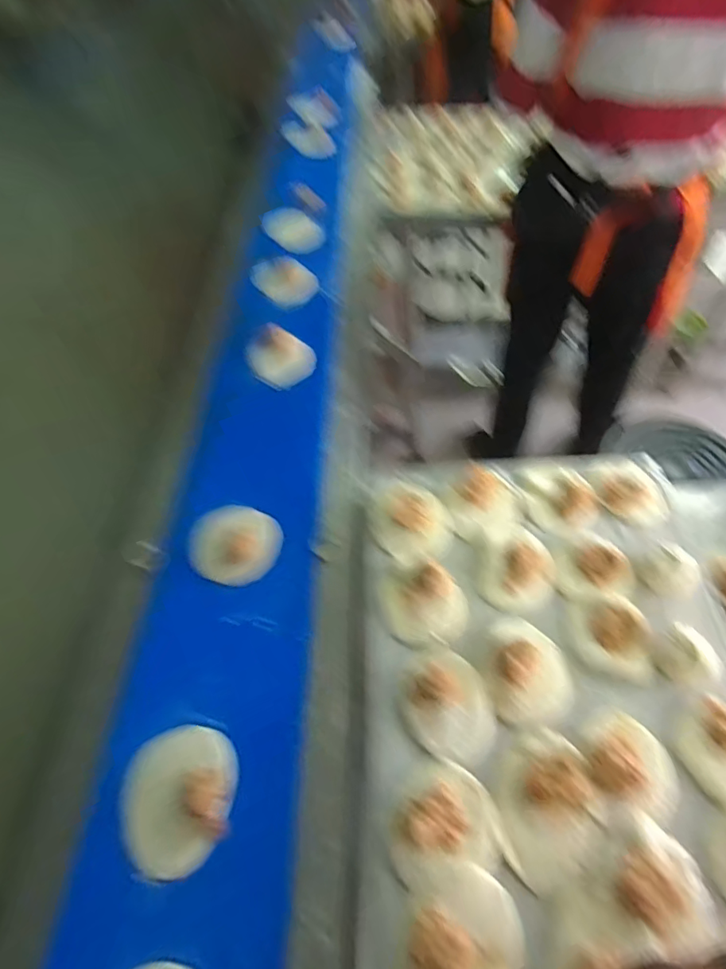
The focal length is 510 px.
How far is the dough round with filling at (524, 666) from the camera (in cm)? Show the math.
Endpoints: (519, 619), (520, 728)
Physical span ≈ 11.3 cm
Span in pixels = √((520 − 519)² + (728 − 619)²) = 109 px
Depth = focal length × physical span ÷ span in pixels = 510 × 11.3 ÷ 109 = 52.9 cm
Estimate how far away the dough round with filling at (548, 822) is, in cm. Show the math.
Endpoints: (544, 728), (544, 896)
Physical span ≈ 15.3 cm
Span in pixels = 896 − 728 = 168 px
Depth = focal length × physical span ÷ span in pixels = 510 × 15.3 ÷ 168 = 46.4 cm
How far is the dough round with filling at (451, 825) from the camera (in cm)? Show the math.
Endpoints: (410, 773), (410, 889)
Physical span ≈ 10.2 cm
Span in pixels = 889 − 773 = 116 px
Depth = focal length × physical span ÷ span in pixels = 510 × 10.2 ÷ 116 = 44.8 cm
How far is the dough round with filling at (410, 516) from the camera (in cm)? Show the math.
Endpoints: (368, 521), (451, 521)
Physical span ≈ 10.2 cm
Span in pixels = 451 − 368 = 83 px
Depth = focal length × physical span ÷ span in pixels = 510 × 10.2 ÷ 83 = 62.7 cm
